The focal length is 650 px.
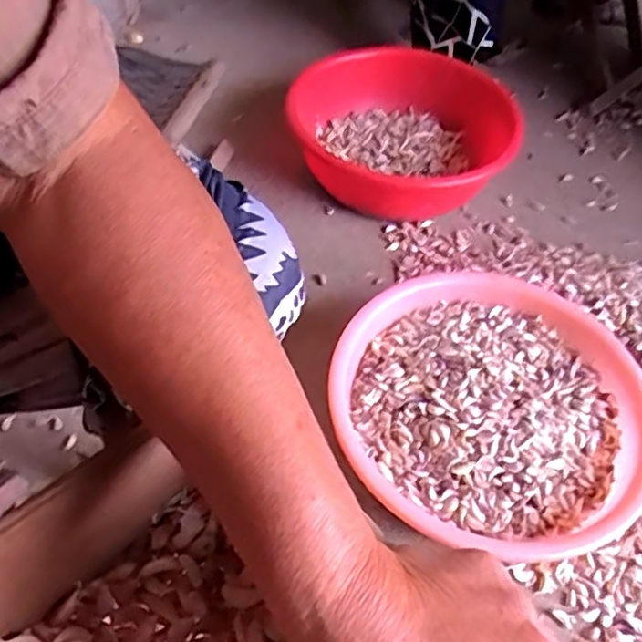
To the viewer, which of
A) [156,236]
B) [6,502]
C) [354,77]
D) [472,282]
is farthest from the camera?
[354,77]

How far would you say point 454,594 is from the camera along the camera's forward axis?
0.266m

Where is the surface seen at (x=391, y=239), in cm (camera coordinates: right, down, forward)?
(11.3, -13.1, 104.5)

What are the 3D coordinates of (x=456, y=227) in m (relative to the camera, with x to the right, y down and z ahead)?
(0.220, -0.152, 1.061)

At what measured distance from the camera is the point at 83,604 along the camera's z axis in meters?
0.372

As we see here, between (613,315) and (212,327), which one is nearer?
(212,327)

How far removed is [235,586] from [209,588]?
17 mm

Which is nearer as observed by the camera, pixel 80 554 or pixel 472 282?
pixel 80 554

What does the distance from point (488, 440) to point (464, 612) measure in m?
0.463

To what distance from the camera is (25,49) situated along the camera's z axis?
9.54 inches

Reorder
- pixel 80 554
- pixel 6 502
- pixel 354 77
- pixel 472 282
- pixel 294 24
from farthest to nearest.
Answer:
1. pixel 294 24
2. pixel 354 77
3. pixel 472 282
4. pixel 6 502
5. pixel 80 554

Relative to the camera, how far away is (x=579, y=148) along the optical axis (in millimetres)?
1198

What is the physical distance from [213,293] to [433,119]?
1001 millimetres

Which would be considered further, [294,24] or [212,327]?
[294,24]

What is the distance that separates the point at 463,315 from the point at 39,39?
0.650 meters

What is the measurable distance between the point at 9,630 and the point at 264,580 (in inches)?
7.40

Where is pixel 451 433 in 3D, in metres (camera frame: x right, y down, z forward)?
(0.142, 0.122, 0.710)

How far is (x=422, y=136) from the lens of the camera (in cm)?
116.4

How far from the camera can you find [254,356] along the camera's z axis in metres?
0.270

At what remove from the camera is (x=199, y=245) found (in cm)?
27.8

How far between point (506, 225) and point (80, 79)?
931 mm

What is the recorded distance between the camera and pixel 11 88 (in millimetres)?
237

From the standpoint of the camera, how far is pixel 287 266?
1.229ft
